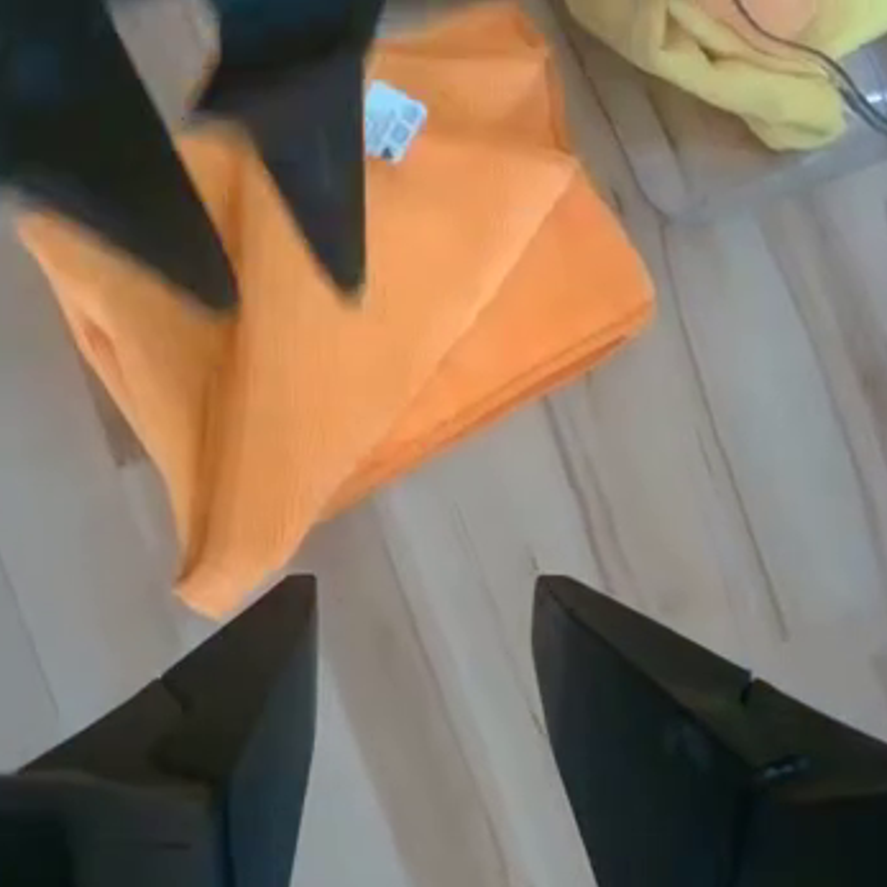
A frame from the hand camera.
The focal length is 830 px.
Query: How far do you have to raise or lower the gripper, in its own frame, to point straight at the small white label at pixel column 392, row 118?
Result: up 2.6 in
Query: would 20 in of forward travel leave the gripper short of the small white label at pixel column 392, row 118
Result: no
